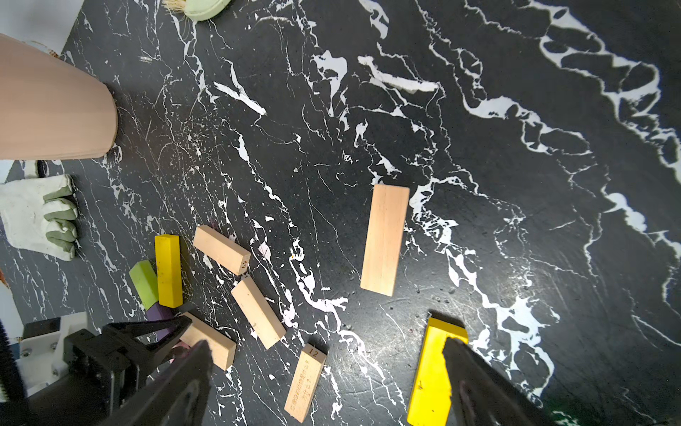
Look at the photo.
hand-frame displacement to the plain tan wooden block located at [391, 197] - 5.0 centimeters right, 1.1 centimeters up, 12.5 centimeters forward
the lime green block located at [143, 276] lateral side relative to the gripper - Left
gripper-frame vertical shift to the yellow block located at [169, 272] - 11.8 centimeters down
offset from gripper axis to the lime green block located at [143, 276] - 26.8 centimeters left, 13.4 centimeters down
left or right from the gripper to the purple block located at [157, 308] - Left
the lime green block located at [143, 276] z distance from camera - 33.8 centimeters
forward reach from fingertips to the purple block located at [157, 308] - 17.9 centimeters
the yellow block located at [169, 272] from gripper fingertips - 31.1 centimeters
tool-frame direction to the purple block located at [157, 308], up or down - Down
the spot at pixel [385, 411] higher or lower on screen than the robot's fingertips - Lower
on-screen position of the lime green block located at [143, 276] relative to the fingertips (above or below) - Above
